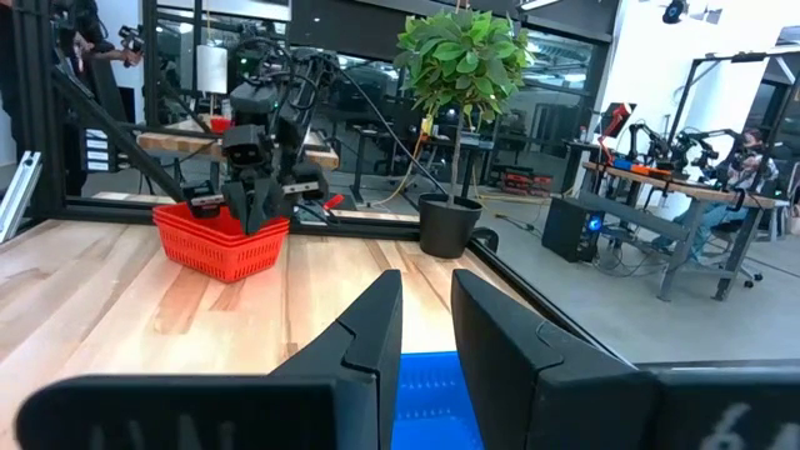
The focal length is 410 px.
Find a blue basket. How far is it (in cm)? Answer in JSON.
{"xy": [434, 416], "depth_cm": 32.7}
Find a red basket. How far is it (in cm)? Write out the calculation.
Position in the image: (229, 256)
Opposite edges: (161, 234), (279, 254)
Size in pixels = √((279 - 161)² + (254 - 234)²) = 120 px
Physical size ≈ 15.9 cm
Depth = focal length · physical size / size in pixels = 410 · 15.9 / 120 = 54.3 cm
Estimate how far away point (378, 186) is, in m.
4.81
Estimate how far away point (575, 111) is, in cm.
521.7
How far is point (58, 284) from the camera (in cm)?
47.2
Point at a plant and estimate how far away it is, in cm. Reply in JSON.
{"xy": [463, 58], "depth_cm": 59.8}
